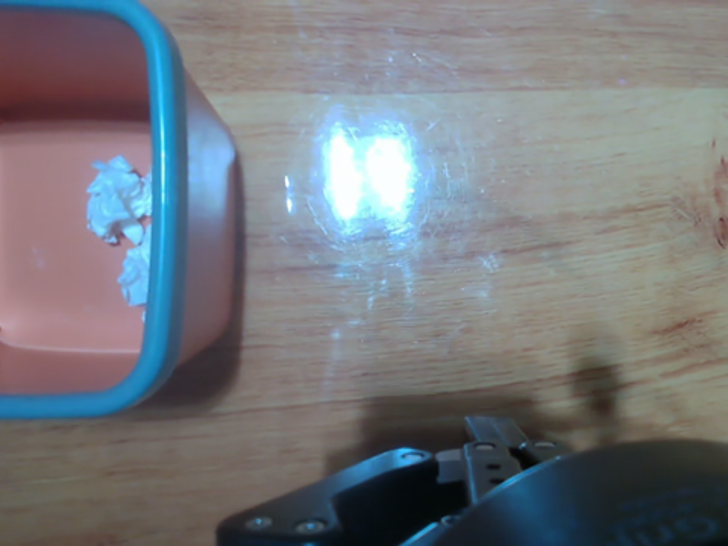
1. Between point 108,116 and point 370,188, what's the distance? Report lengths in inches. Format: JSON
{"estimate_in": 6.1}
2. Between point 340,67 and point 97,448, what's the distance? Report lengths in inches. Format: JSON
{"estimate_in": 10.3}
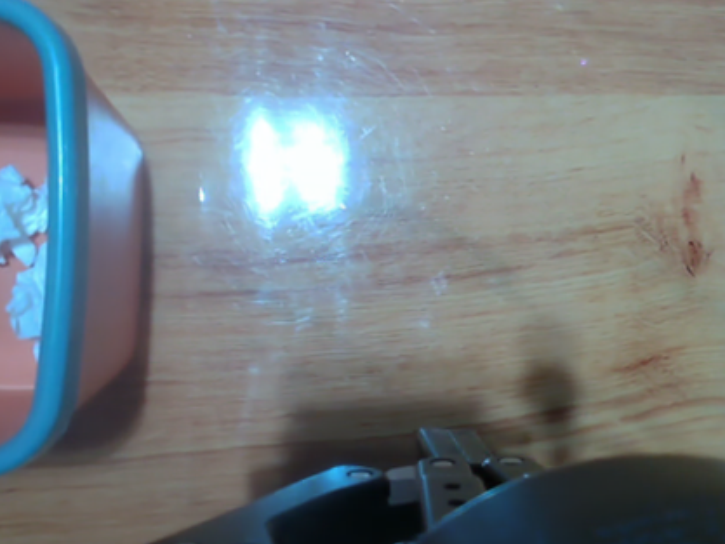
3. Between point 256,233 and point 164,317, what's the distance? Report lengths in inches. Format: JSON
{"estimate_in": 2.5}
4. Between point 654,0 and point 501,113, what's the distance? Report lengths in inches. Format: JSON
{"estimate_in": 3.8}
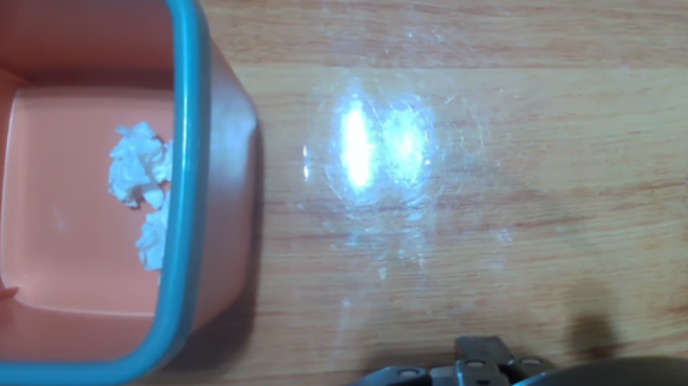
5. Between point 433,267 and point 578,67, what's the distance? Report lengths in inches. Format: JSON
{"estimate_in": 5.7}
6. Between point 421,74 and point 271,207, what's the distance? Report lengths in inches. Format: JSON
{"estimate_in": 4.7}
